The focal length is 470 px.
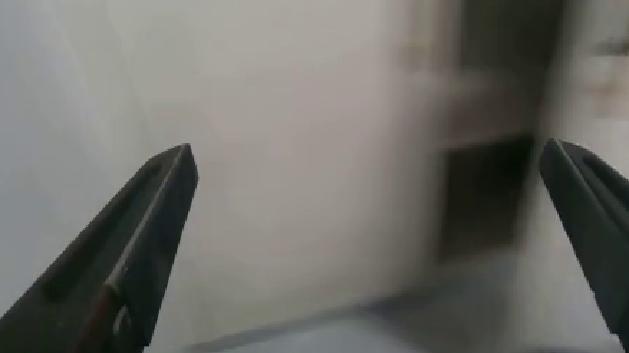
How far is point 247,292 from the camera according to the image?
75.7cm

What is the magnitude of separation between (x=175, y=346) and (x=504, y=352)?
59.3cm

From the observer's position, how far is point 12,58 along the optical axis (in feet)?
1.596

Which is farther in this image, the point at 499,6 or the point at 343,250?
the point at 343,250

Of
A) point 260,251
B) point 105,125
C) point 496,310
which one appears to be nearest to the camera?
point 105,125

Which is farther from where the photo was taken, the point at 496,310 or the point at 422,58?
the point at 496,310

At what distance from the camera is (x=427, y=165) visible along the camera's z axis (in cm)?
68.9

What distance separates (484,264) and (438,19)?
1.765ft

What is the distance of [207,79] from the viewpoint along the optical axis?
53.0 centimetres

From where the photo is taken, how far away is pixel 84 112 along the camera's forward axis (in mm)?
528

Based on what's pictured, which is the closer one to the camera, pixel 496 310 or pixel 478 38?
pixel 478 38

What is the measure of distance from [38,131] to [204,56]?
0.640 ft

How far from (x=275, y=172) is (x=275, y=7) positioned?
0.720ft

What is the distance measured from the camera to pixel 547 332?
88.9 centimetres

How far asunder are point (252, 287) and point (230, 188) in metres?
0.204

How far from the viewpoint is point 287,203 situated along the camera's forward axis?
2.183 ft

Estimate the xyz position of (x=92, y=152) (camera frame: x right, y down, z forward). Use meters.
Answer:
(-0.258, -0.028, 0.555)

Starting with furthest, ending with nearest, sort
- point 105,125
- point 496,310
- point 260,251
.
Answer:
1. point 496,310
2. point 260,251
3. point 105,125

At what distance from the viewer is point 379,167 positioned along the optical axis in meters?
0.666

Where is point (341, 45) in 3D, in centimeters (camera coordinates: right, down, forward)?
(3.1, -15.2, 54.0)

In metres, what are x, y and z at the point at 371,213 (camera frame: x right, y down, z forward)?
(0.087, 0.056, 0.718)

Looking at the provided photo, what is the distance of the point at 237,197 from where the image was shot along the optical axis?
64.0 cm

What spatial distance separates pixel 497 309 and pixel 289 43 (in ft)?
2.340
